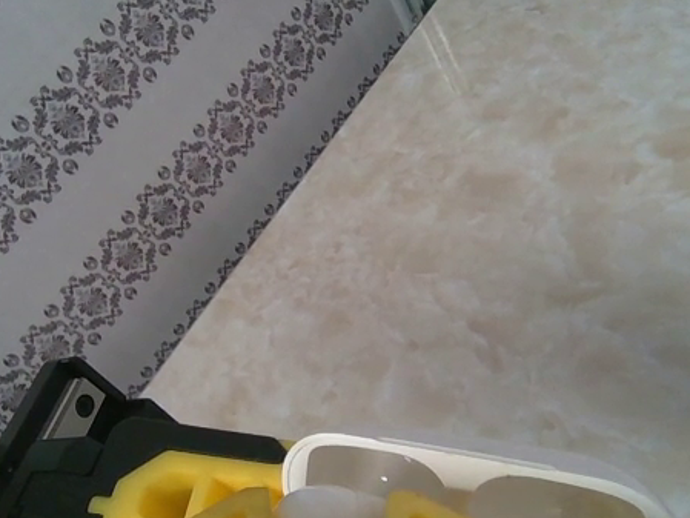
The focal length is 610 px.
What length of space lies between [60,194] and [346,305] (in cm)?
29.1

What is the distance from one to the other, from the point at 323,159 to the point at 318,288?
0.18 metres

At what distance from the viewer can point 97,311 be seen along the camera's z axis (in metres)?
0.62

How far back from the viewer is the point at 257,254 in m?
0.64

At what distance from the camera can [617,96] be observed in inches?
20.69

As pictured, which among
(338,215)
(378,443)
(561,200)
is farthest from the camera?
(338,215)

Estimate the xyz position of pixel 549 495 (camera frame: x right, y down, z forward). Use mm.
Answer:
(29, 34, 84)

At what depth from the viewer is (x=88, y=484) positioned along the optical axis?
11.9cm

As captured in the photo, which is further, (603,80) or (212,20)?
(212,20)

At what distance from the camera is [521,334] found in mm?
435

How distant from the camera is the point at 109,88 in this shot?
0.58 meters

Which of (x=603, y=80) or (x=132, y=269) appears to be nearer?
(x=603, y=80)

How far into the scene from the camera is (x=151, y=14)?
58.8 centimetres

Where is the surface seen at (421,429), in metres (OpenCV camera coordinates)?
(0.055, 0.122, 0.428)

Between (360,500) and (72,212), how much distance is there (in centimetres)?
56.9

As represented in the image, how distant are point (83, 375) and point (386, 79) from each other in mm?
616

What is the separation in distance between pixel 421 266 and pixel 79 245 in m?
0.34

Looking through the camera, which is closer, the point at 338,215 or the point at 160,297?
the point at 338,215

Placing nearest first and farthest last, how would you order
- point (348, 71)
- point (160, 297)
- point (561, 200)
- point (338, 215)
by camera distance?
1. point (561, 200)
2. point (338, 215)
3. point (160, 297)
4. point (348, 71)

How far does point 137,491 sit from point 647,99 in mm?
517

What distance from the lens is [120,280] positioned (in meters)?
0.63

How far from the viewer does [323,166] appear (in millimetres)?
675

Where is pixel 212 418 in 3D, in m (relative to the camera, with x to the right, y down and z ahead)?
(-0.119, 0.144, 0.533)
